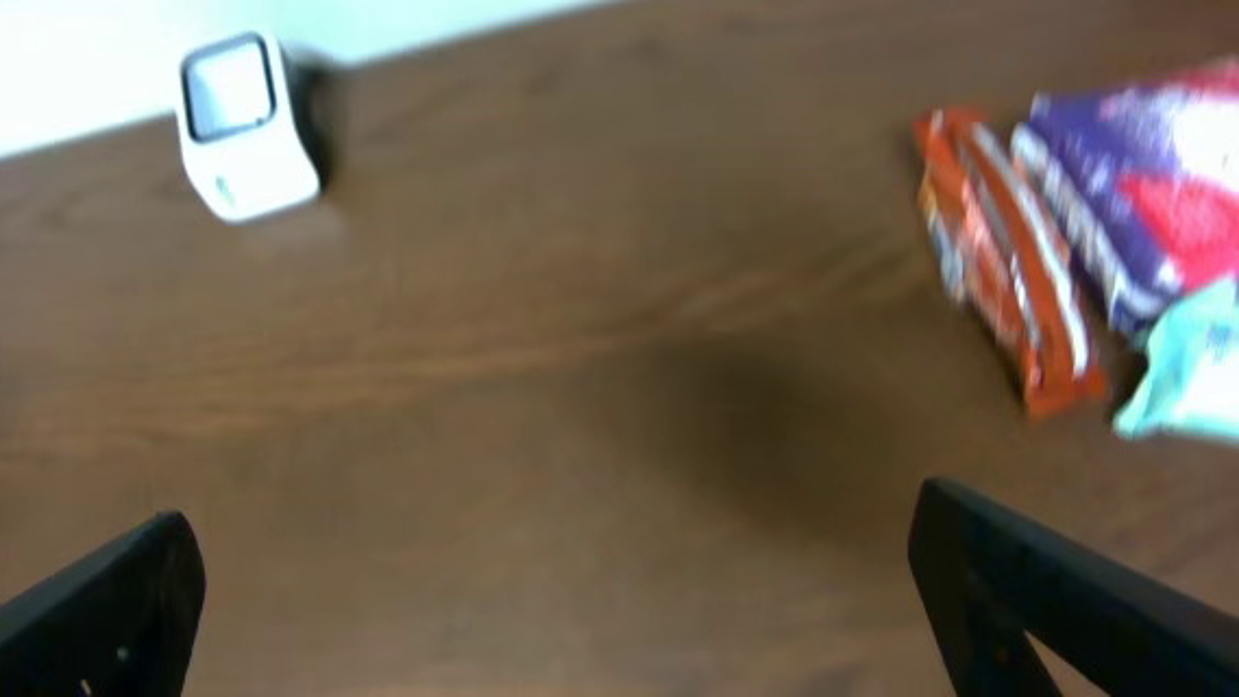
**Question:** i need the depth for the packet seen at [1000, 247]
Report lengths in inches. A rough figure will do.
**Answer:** Roughly 14 in from the viewpoint.

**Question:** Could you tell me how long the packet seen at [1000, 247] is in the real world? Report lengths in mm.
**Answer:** close to 171 mm

